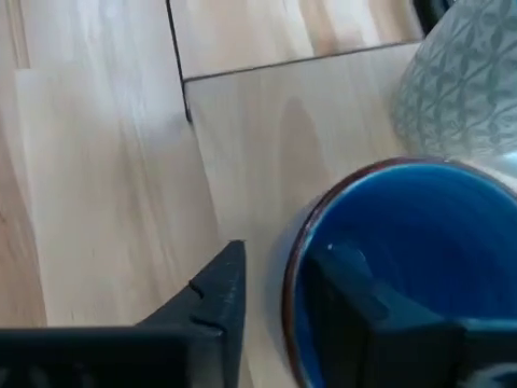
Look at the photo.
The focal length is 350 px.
Is the pointing axis of your fingers within 4.4cm of the blue mug at (x=420, y=268)? -> No.
Along the line the hand is pointing, how far ahead of the fingertips does the blue mug at (x=420, y=268) lie? (in centimetres) Tell me briefly. -> Close to 1.9cm.
